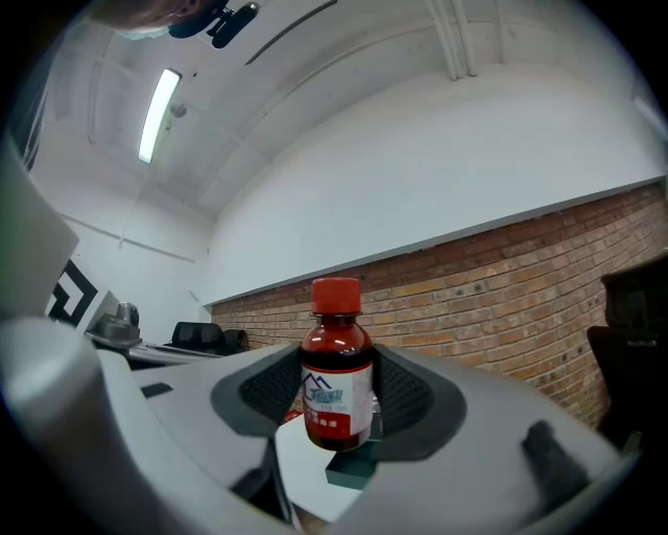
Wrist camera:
depth from camera for pixel column 241, row 238
A) 1585 millimeters
B) 661 millimeters
C) 1023 millimeters
Answer: A)
How far away does pixel column 269, row 298 sit from the point where this was shot?
A) 873 millimeters
B) 1276 millimeters
C) 408 millimeters
D) 597 millimeters
Answer: B)
Please report the distance between the lens and pixel column 241, row 233.
A) 2573 millimeters
B) 1629 millimeters
Answer: B)
